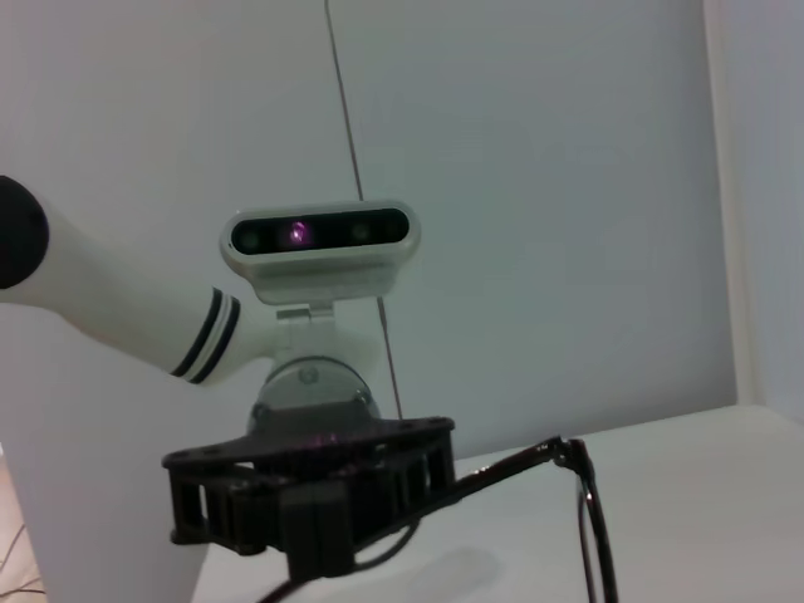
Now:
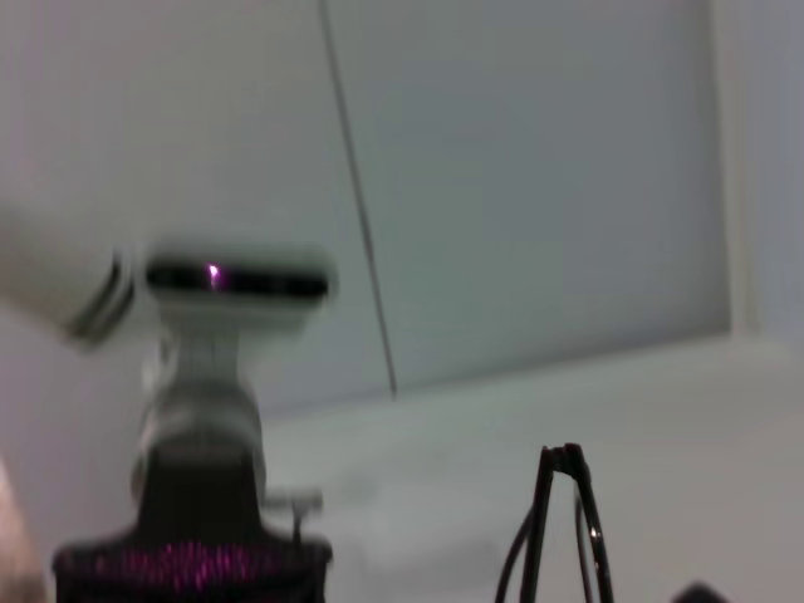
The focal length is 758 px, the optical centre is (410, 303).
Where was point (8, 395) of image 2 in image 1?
[41, 441]
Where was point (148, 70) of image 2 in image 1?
[182, 139]
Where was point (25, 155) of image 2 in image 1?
[66, 216]
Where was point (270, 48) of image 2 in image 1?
[296, 118]
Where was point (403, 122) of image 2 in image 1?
[420, 185]
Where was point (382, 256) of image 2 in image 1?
[398, 311]
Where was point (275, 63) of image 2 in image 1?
[300, 132]
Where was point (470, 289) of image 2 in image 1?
[483, 343]
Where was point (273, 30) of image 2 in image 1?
[298, 102]
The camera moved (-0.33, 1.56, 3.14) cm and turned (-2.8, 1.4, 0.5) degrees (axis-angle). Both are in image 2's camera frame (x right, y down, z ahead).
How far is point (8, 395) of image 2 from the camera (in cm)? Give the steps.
Same point in image 1: (41, 441)
Lens distortion: small
Without the rotation = (41, 441) rotated by (2.8, -1.4, -0.5) degrees = (22, 408)
Disparity in x = 22 - 8 = 14 px
Pixels from centre = 22 - 410 = -388 px
Depth = (focal length × move right - pixels from centre × move ahead) / disparity = (758 × (-0.33) - (-388) × 3.14) / 14 = (-250.14 - (-1218.32)) / 14 = 968.18 / 14 = 69.2 cm
